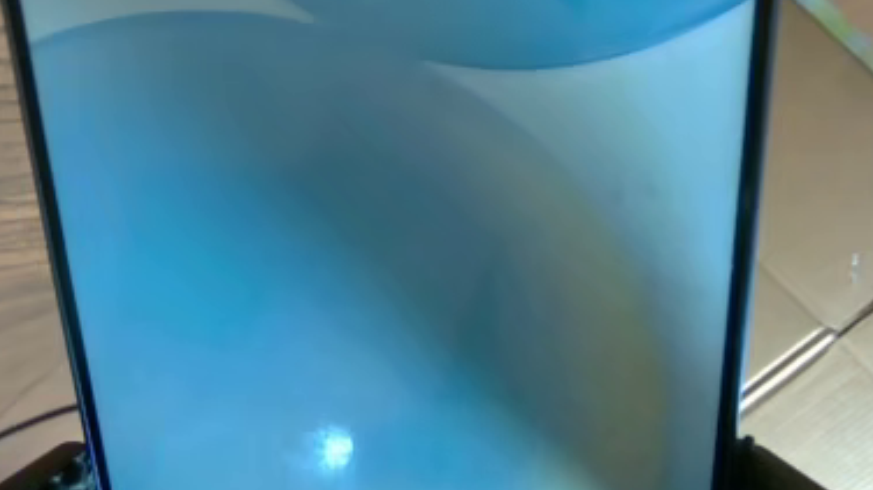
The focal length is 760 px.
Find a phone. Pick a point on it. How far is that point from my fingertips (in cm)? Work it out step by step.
Where the fingertips would meet: pixel (382, 486), depth ≈ 9.5 cm
Phone: pixel (391, 35), depth ≈ 6.8 cm
Ahead = object depth - fingertip depth = 6.8 - 9.5 = -2.7 cm
Right of the fingertips ≈ 0.1 cm
Down from the fingertips ≈ -5.0 cm
Total distance = sqrt(ahead^2 + right^2 + down^2) = sqrt((-2.7)^2 + 0.1^2 + (-5.0)^2) = 5.7 cm
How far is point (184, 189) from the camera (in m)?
0.07
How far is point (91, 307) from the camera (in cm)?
7.8
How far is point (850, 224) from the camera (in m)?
0.81
